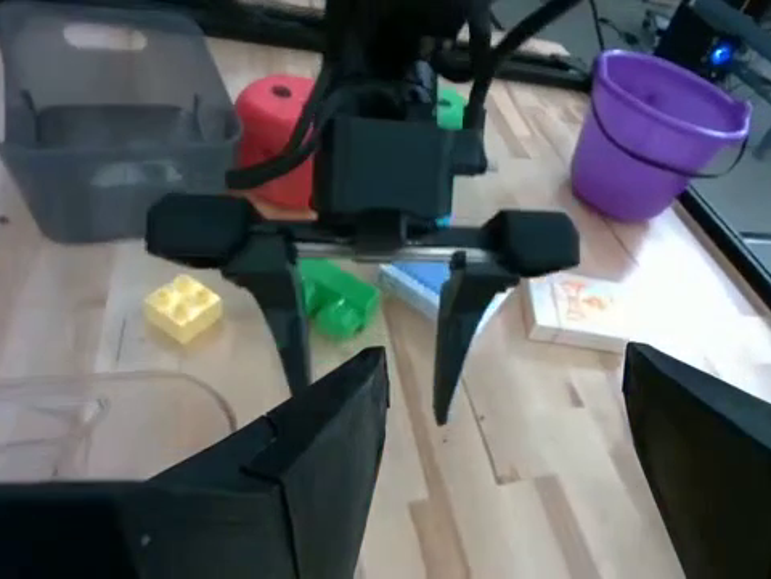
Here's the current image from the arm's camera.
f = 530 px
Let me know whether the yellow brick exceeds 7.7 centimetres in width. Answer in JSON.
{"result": false}
